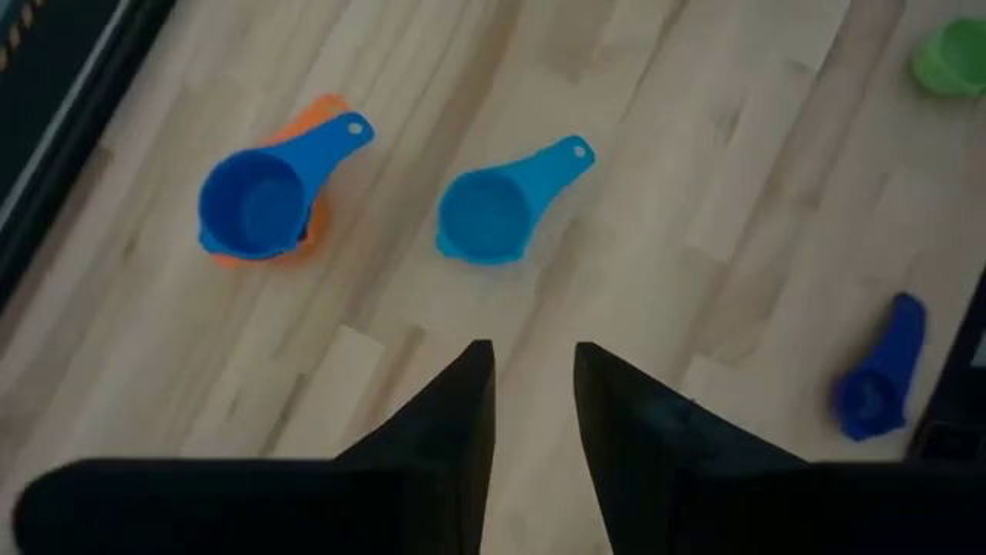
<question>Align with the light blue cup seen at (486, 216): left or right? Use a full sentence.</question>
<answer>The lateral correction needed for the light blue cup seen at (486, 216) is to the left.</answer>
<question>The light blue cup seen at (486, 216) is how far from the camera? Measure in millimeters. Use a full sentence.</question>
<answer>Along the camera's viewing axis, the light blue cup seen at (486, 216) is 385 mm out.</answer>
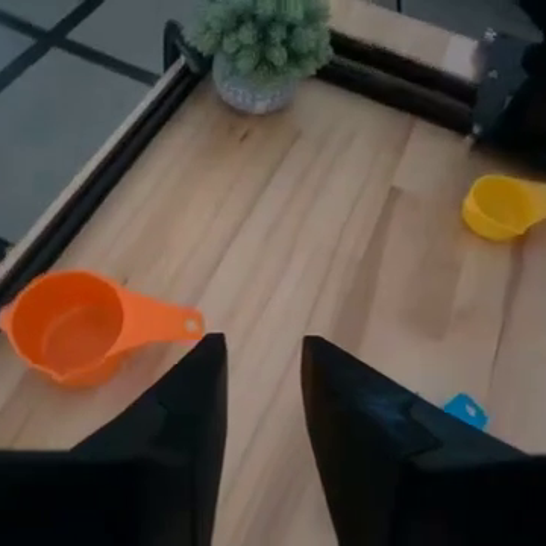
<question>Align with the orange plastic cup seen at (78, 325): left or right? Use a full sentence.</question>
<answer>The lateral correction needed for the orange plastic cup seen at (78, 325) is to the left.</answer>
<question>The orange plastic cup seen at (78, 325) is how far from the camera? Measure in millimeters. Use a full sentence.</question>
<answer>Along the camera's viewing axis, the orange plastic cup seen at (78, 325) is 408 mm out.</answer>
